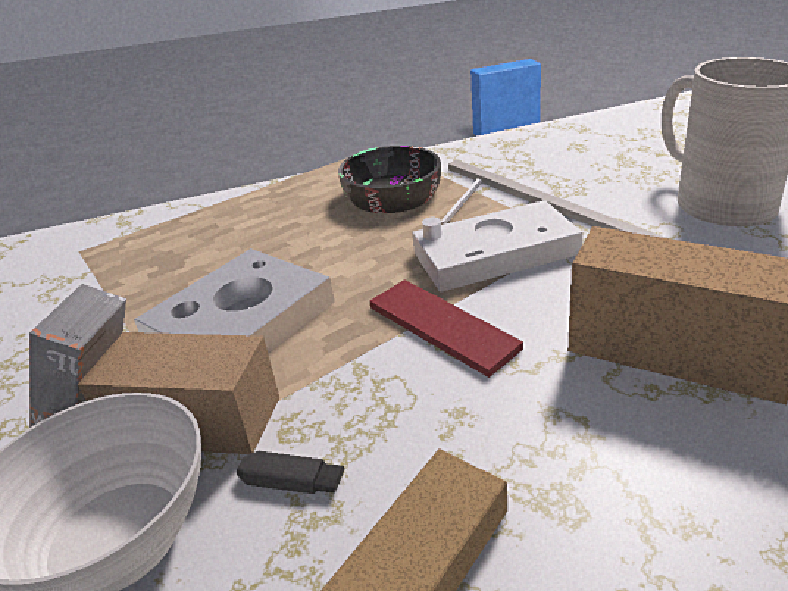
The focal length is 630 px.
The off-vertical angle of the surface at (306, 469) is 89 deg.
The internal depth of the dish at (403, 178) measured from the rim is 26 millimetres.
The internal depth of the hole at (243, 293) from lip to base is 17 millimetres.
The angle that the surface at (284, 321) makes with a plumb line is 1 deg.
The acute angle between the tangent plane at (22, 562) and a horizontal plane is 60 deg.
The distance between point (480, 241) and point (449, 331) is 89 millimetres.
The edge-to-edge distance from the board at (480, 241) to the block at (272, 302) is 70 millimetres.
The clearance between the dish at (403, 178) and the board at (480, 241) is 61 millimetres.
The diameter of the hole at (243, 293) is 38 millimetres.
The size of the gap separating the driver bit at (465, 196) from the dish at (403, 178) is 23 millimetres.
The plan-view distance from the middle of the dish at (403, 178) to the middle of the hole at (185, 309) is 225 millimetres.
